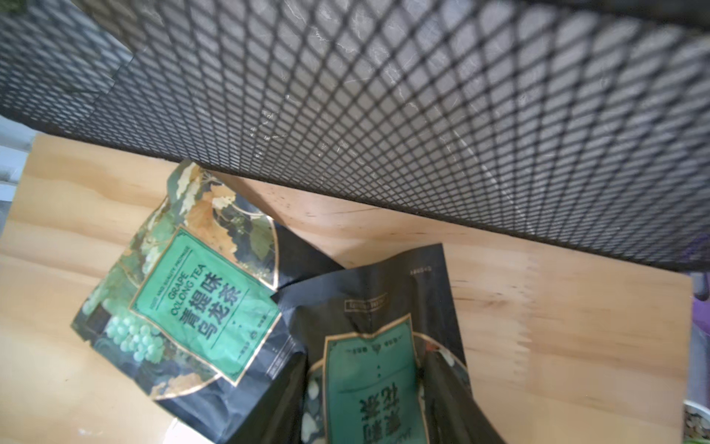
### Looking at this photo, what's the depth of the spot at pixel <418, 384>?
3.5 in or so.

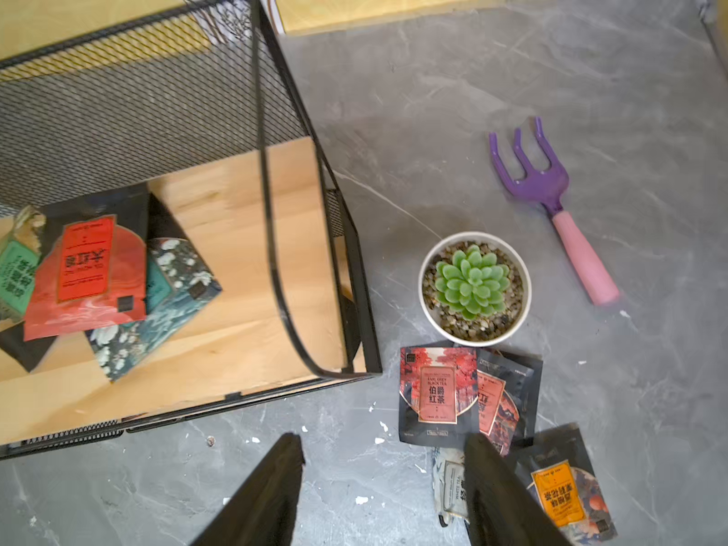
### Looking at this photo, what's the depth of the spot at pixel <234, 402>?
7.5 in or so.

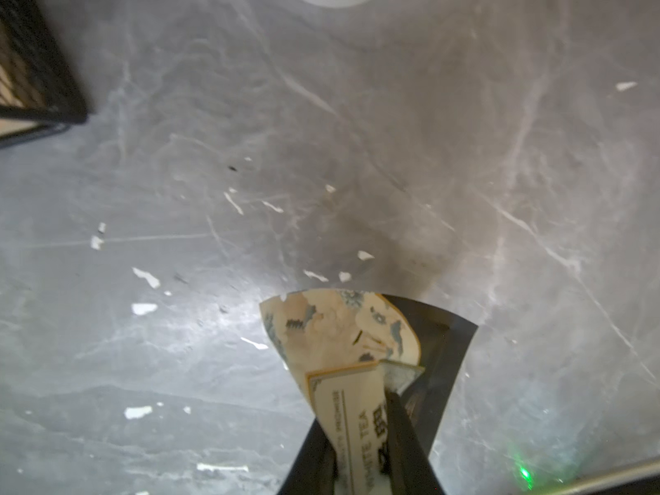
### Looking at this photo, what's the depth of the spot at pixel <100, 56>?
3.8 in or so.

